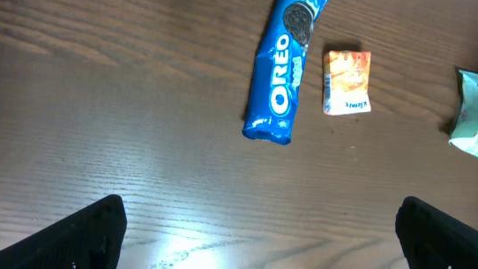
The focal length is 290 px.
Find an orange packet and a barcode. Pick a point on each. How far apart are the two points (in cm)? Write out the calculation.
Orange packet: at (347, 64), depth ≈ 33.1 cm
Barcode: at (326, 76), depth ≈ 33.8 cm
Offset in the image plane ≈ 2.5 cm
Depth offset = 33.8 - 33.1 = 0.7 cm
Distance = √(offset in the image plane² + depth offset²) = √(2.5² + 0.7²) = 2.6 cm
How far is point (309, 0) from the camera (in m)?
0.31
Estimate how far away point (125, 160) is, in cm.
30.1
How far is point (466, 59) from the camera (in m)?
0.42
